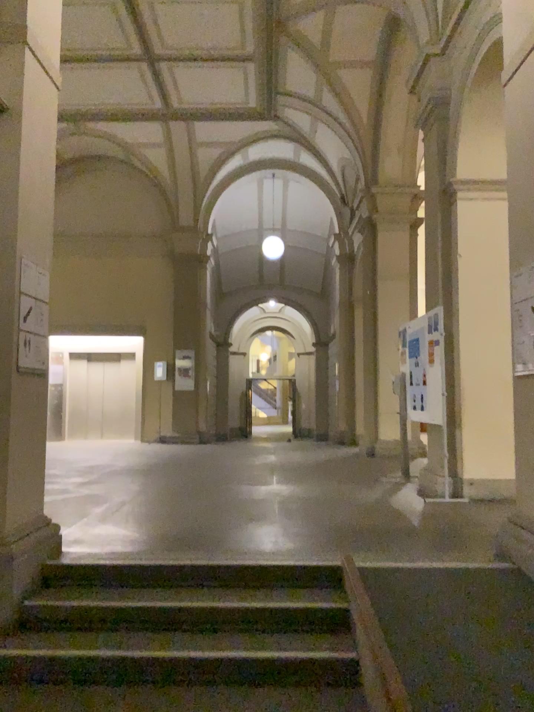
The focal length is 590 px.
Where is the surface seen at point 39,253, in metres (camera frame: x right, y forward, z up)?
(-1.35, 3.52, 0.56)

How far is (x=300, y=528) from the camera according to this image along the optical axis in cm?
474

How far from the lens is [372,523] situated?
16.1 feet

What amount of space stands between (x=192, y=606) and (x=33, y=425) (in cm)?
140

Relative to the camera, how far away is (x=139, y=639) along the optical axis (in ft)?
10.2

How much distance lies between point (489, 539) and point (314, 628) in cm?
143

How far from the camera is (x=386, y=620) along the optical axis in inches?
111

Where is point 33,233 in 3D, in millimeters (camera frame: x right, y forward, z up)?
(-1366, 3490, 673)

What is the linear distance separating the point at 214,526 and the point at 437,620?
7.50 feet

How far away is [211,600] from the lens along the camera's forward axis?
346 cm

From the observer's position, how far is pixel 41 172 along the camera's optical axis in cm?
361

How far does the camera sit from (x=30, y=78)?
11.8 ft

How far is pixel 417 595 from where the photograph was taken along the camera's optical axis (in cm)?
313

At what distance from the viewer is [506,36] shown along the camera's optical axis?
386 cm

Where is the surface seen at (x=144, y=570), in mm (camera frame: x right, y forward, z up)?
(-744, 3646, -1362)

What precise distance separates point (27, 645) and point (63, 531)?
61.9 inches

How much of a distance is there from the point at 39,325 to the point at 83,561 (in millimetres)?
1511

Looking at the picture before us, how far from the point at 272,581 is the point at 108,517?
1.83 m
